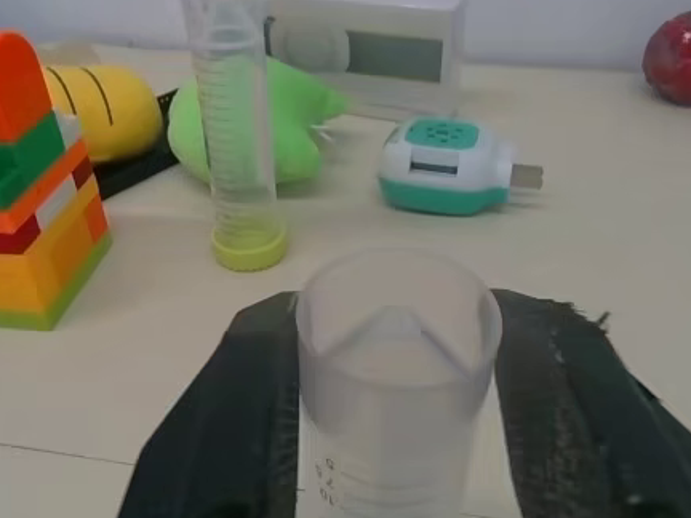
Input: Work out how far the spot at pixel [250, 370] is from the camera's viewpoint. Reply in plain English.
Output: The spot at pixel [250, 370] sits about 74 millimetres away.
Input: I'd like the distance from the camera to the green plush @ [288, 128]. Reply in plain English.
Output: 342 millimetres, roughly.
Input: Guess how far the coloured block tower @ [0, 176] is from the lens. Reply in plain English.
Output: Roughly 236 millimetres.
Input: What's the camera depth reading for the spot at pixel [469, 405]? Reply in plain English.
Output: The camera is 93 millimetres from the spot at pixel [469, 405].
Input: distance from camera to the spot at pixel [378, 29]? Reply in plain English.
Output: Roughly 398 millimetres from the viewpoint.
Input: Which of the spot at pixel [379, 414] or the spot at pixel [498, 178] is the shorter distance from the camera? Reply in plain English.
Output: That would be the spot at pixel [379, 414].
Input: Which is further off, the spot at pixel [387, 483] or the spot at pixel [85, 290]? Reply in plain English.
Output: The spot at pixel [85, 290] is more distant.
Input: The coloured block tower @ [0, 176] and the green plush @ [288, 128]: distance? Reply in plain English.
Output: Close to 150 millimetres.
